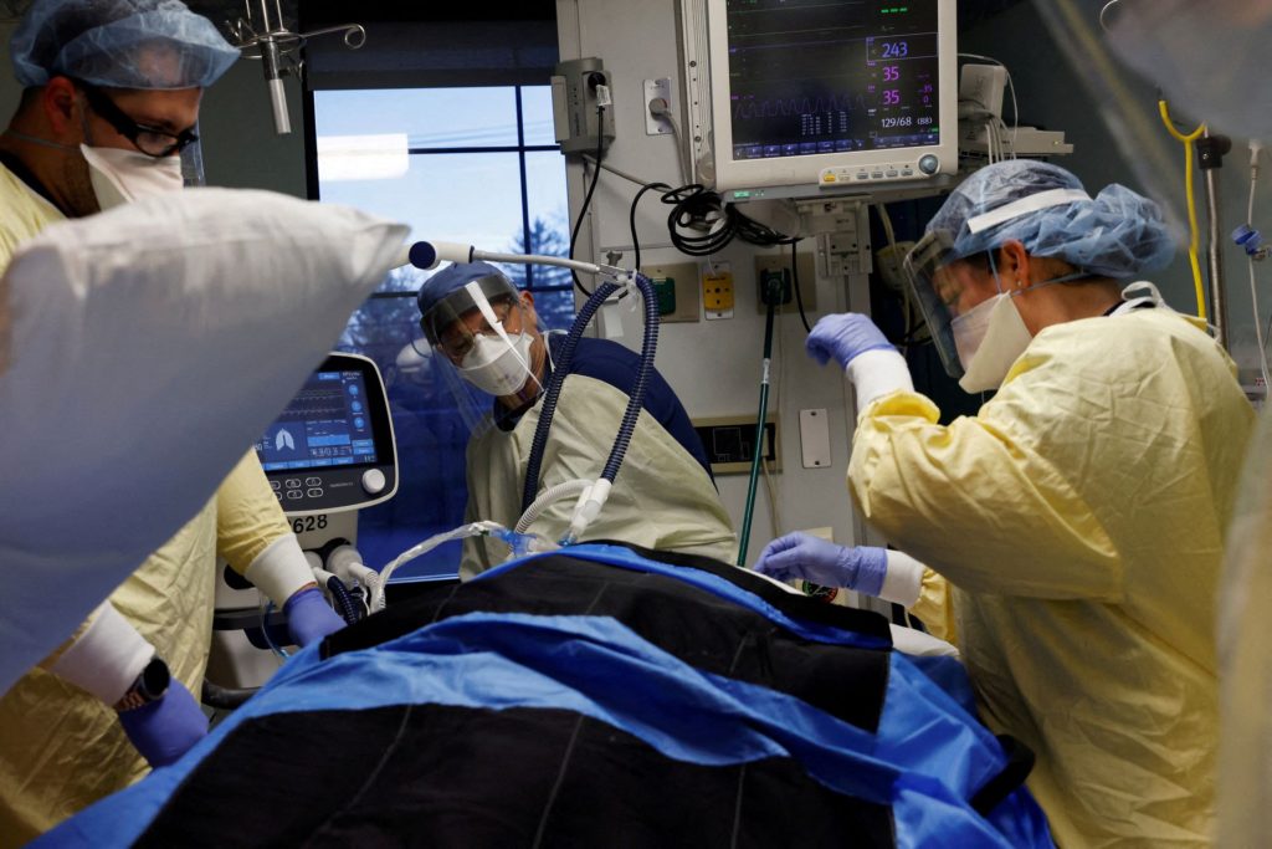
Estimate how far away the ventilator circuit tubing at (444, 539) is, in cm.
192.6
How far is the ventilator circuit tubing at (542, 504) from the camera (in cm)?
200.4
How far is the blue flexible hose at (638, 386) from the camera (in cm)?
207.0
